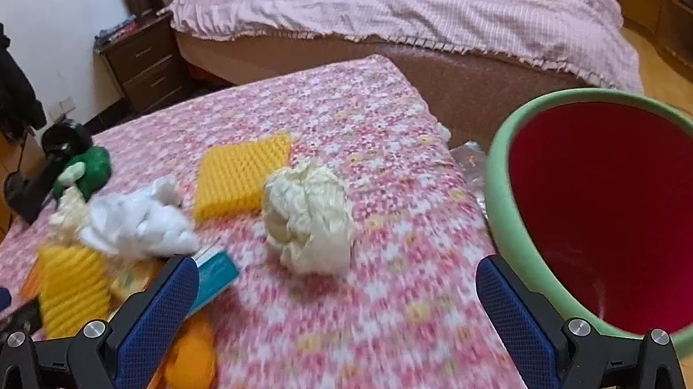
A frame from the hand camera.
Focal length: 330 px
How far do you reckon the yellow sponge at (x=241, y=181) is from the cream paper ball at (x=308, y=213) in cm? -> Roughly 9 centimeters.
What does the cream paper ball at (x=308, y=213) measure across in cm? -> Roughly 5 centimeters.
At what distance from the camera does the green-rimmed red bin at (x=503, y=170) appear in cm? -> Roughly 20 centimeters.
how far away is the yellow sponge at (x=241, y=181) from the camera in this shot
Give it in cm. -> Roughly 24 centimeters.
The cream paper ball at (x=308, y=213) — depth in cm? -> Roughly 18 centimeters.
